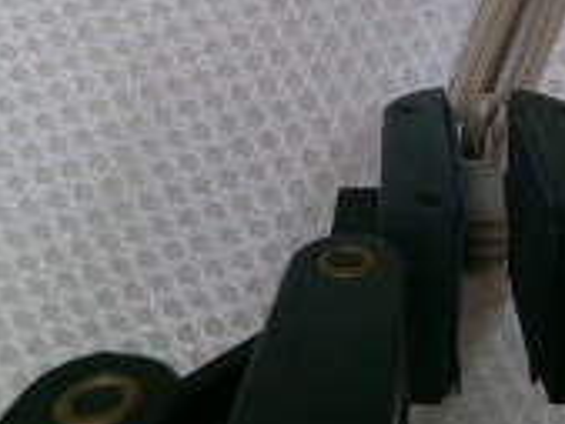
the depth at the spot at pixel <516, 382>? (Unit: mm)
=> 111 millimetres.
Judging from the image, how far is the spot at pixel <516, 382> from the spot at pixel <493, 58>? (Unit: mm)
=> 51 millimetres.
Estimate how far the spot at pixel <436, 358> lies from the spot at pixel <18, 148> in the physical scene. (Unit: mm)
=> 82 millimetres.
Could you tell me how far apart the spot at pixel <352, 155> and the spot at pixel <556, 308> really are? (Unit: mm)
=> 55 millimetres.
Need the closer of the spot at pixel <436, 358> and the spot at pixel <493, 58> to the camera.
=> The spot at pixel <436, 358>.
